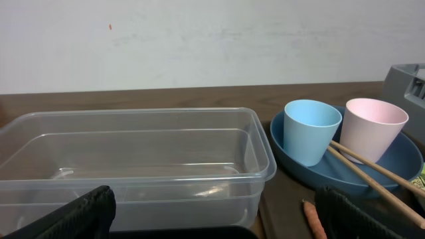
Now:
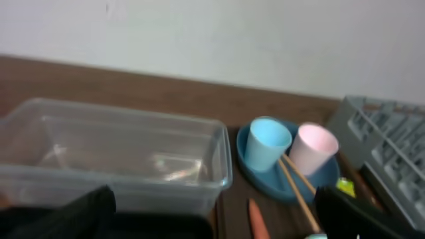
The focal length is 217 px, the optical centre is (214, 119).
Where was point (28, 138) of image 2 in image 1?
[28, 158]
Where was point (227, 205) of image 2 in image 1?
[274, 212]
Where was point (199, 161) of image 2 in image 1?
[230, 166]
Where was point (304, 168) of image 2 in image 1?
[367, 151]
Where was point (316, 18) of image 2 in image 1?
out of view
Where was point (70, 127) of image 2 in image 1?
[75, 143]
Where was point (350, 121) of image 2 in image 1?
[408, 93]
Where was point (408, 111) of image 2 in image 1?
out of view
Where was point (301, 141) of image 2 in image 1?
[354, 117]
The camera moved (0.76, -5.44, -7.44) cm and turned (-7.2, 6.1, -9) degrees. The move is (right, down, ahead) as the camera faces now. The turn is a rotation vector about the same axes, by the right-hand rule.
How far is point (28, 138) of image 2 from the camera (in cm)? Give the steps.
Same point in image 1: (28, 158)
Lens distortion: small
Corrected for the turn = (28, 158) rotated by (7.2, -6.1, 9) degrees = (-17, 99)
Disparity in x = -17 − 28 = -45 px
Pixels from centre = -17 − 214 = -231 px
Depth = (focal length × move right − pixels from centre × move ahead) / disparity = (217 × 0.76 − (-231) × (-7.44)) / (-45) = (164.92 − 1718.64) / (-45) = -1553.72 / (-45) = 34.5 cm
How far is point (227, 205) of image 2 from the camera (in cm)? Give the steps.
Same point in image 1: (274, 212)
Lens distortion: small
Corrected for the turn = (274, 212) rotated by (7.2, -6.1, 9) degrees = (236, 186)
Disparity in y = 186 − 205 = -19 px
Pixels from centre = 186 − 119 = 67 px
Depth = (focal length × move down − pixels from centre × move ahead) / disparity = (217 × (-5.44) − 67 × (-7.44)) / (-19) = (-1180.48 − (-498.48)) / (-19) = -682 / (-19) = 35.9 cm
